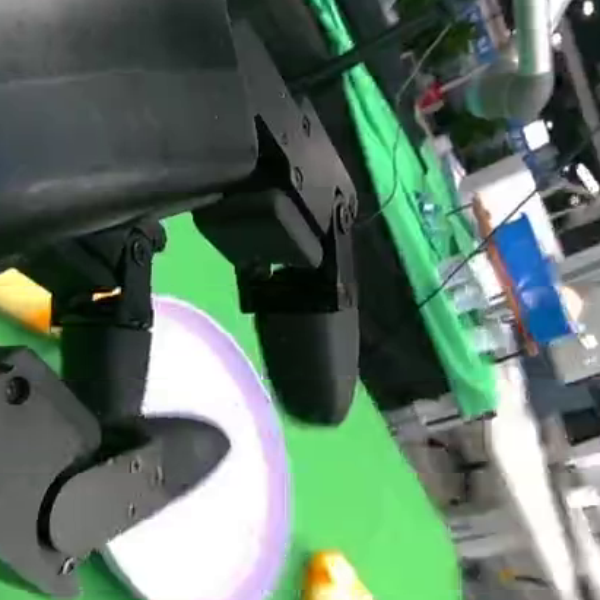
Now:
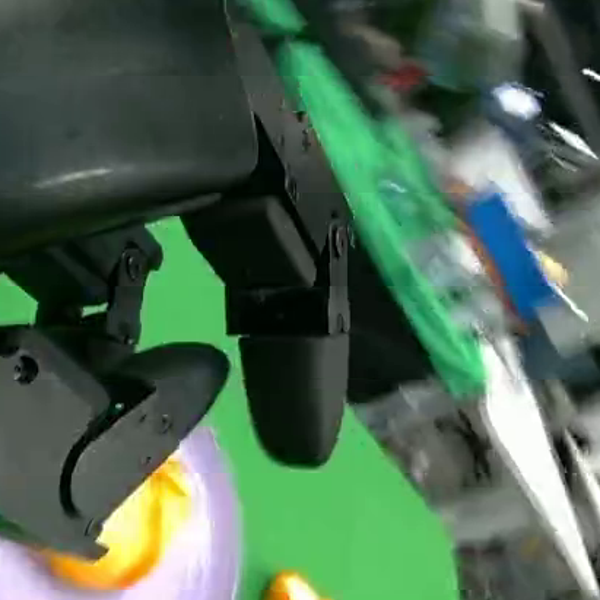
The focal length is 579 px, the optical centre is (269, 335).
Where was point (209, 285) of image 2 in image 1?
hidden
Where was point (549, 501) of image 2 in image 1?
[539, 525]
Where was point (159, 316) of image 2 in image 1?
[227, 302]
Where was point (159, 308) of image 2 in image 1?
[227, 295]
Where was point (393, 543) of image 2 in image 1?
[407, 542]
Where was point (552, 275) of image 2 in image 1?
[570, 307]
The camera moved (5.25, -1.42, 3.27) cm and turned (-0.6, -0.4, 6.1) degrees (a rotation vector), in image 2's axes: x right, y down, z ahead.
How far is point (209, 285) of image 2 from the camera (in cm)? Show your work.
Same point in image 1: hidden, so can't triangulate
Estimated depth ≈ 55.2 cm
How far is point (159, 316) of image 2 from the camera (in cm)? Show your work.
Same point in image 1: (227, 302)
Lens distortion: small
Corrected for the turn = (227, 302) rotated by (0.6, 0.4, -6.1) degrees = (227, 300)
Parallax in x = 227 - 159 = 68 px
Pixels from centre = 227 - 269 = -42 px
Depth = (focal length × move right - pixels from centre × move ahead) / parallax = (579 × 5.25 - (-42) × 3.27) / 68 = (3039.75 - (-137.34)) / 68 = 3177.09 / 68 = 46.7 cm
